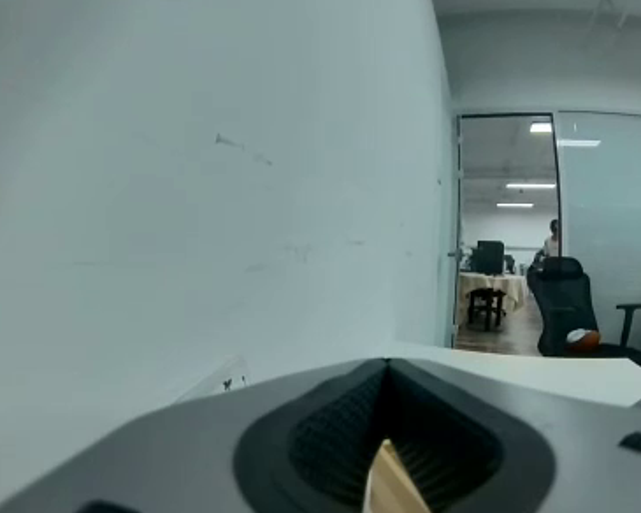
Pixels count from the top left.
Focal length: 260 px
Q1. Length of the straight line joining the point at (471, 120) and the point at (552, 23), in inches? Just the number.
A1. 48

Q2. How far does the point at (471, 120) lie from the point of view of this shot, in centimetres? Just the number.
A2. 183

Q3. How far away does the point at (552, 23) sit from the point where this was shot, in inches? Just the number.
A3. 47

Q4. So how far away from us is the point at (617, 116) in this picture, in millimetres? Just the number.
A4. 1085

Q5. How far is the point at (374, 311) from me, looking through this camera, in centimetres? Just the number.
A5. 51

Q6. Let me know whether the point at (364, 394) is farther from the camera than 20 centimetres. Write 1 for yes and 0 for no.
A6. 0

